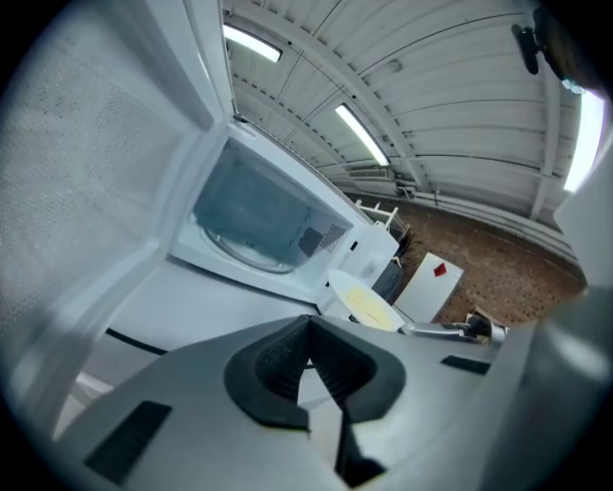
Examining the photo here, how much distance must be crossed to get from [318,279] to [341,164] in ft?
12.526

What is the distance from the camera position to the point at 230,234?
35.0 centimetres

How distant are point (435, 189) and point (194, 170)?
3531 mm

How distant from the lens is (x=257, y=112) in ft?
9.631

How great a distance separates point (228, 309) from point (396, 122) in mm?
2692

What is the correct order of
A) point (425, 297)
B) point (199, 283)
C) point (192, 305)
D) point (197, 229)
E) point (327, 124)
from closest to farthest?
point (192, 305) → point (199, 283) → point (197, 229) → point (425, 297) → point (327, 124)

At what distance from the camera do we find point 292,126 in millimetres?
2896

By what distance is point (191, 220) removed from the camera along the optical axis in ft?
0.846

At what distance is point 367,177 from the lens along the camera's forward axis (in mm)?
3038

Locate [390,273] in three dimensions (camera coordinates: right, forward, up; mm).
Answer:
(1257, 2071, -430)

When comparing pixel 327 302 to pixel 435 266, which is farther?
pixel 435 266

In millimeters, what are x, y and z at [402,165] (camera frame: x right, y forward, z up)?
(1805, 2346, 1507)

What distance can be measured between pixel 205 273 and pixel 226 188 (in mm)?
275

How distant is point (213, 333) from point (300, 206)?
1.415 feet

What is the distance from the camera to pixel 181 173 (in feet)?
0.444

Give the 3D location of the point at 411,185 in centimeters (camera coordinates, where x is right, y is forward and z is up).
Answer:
(200.4, 241.9, 115.0)

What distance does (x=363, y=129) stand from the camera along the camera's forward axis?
1.686 metres

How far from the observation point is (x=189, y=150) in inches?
4.74

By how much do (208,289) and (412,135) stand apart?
2.763m

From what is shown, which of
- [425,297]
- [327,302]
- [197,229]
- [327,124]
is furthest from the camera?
[327,124]

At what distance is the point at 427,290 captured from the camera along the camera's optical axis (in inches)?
59.18

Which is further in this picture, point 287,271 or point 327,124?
point 327,124

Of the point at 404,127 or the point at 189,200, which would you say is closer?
the point at 189,200
